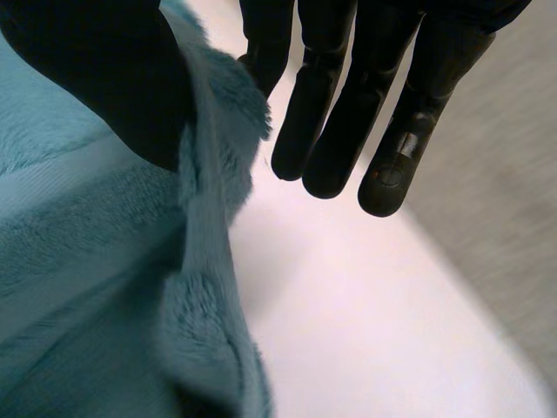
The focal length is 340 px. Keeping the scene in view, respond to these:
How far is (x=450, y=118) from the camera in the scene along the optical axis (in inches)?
21.52

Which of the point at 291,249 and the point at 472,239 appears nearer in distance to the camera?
the point at 291,249

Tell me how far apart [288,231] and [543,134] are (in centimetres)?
40.9

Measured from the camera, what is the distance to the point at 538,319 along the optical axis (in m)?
0.540

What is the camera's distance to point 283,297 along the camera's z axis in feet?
1.037

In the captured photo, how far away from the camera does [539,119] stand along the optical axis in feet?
1.594

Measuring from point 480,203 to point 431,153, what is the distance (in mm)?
112

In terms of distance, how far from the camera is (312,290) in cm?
34.4

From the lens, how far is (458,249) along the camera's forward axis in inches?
22.91

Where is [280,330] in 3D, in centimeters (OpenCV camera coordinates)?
(0.4, 10.7, 29.4)

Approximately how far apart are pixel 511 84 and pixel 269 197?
40.3 centimetres

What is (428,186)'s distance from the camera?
0.587m

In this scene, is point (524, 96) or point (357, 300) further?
point (524, 96)

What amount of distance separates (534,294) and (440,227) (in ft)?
0.556

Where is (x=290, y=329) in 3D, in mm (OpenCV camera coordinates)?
(13, 108, 300)

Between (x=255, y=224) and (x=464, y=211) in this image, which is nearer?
(x=255, y=224)

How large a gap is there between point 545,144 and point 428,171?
0.161 metres

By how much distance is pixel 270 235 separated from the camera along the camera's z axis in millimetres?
352

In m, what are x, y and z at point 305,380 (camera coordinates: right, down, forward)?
(0.024, 0.142, 0.278)

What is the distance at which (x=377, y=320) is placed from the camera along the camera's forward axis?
14.84 inches

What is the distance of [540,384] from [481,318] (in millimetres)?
141
